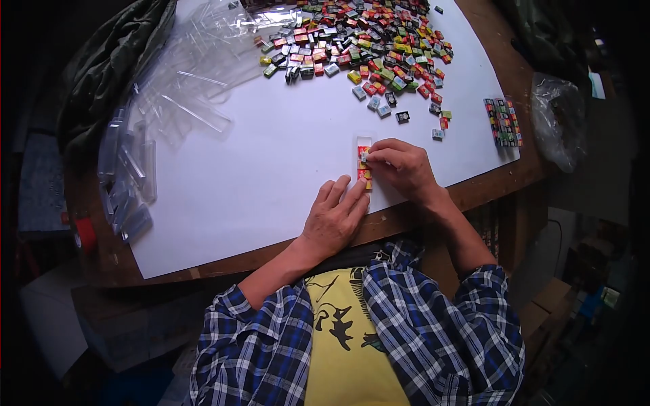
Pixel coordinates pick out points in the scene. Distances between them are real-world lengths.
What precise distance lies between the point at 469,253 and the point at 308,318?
28.0cm

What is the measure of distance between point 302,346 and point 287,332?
2.6 cm

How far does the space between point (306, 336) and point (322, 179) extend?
0.254 meters

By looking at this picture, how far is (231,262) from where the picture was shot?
377 millimetres

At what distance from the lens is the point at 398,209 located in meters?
0.387

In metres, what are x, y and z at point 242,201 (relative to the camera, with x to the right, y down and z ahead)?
(-0.152, -0.008, 0.359)

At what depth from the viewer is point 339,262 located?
1.148 feet

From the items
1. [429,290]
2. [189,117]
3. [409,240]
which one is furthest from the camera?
[409,240]

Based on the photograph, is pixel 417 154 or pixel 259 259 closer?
pixel 417 154

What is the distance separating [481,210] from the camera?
0.622 m

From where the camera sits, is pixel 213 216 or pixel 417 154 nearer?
pixel 417 154

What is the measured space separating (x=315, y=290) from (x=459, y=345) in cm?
21.9

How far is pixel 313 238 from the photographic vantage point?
33.6 cm

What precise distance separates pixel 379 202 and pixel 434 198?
0.106 m

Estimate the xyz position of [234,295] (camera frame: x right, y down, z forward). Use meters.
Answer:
(-0.154, 0.150, 0.304)

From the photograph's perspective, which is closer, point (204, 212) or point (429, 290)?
point (429, 290)

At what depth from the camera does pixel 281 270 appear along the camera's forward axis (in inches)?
13.21

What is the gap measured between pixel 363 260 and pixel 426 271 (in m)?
0.406

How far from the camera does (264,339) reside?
21.7 cm

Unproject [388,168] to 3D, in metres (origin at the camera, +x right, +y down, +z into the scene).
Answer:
(0.100, -0.060, 0.321)

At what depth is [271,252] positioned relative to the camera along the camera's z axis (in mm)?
374

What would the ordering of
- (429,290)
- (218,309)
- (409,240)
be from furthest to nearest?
(409,240) → (218,309) → (429,290)

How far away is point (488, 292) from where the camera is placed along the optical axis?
0.740ft
